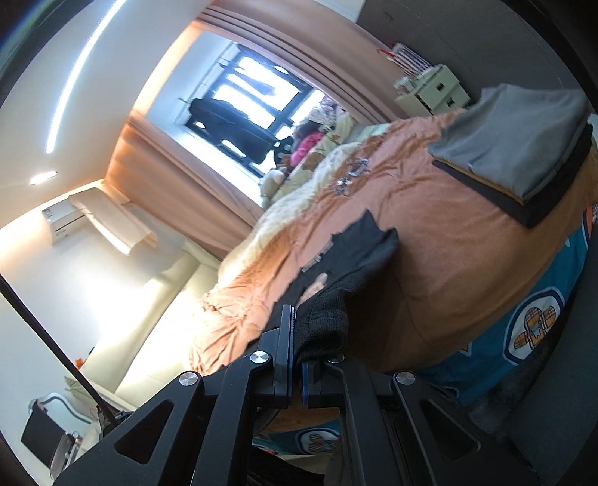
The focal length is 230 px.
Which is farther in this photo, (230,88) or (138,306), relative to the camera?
(230,88)

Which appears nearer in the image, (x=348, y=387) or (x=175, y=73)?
(x=348, y=387)

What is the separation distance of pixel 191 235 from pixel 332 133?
64.47 inches

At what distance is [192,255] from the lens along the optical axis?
2.291 meters

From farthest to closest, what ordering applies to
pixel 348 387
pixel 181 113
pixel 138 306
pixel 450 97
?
pixel 181 113
pixel 138 306
pixel 450 97
pixel 348 387

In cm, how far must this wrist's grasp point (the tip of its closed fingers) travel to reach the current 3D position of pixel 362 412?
7.7

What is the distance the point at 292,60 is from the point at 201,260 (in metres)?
2.019

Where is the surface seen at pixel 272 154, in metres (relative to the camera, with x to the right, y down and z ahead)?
(-0.259, -1.111, 2.415)

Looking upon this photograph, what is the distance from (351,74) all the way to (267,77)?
3.441 ft

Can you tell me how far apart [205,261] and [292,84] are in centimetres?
207.3

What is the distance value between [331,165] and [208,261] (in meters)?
1.611

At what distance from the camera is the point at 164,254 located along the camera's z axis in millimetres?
2045

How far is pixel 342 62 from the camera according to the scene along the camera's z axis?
126.8 cm

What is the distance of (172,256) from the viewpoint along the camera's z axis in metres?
2.118

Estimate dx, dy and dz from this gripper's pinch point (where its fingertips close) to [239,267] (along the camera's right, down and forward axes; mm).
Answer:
(-371, 44, 1376)

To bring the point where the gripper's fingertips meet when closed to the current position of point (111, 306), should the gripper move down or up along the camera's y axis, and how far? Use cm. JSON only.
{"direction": "down", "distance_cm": 33.4}

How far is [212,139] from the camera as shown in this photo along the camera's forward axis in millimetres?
2061

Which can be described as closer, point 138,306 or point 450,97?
point 450,97

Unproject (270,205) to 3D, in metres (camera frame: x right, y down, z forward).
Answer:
(-0.222, -0.432, 1.987)

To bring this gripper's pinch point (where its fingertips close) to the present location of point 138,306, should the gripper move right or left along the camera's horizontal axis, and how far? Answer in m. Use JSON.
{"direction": "left", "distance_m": 1.192}

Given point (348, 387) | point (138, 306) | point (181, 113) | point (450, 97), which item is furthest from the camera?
point (181, 113)

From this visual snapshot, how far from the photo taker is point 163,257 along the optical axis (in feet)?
6.637

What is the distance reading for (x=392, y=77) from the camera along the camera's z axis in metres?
1.262

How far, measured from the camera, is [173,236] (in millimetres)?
2259

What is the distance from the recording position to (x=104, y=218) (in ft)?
5.165

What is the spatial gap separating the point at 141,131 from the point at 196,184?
846 millimetres

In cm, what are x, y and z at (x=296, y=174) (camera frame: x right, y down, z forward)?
(0.5, -66.9, 187.0)
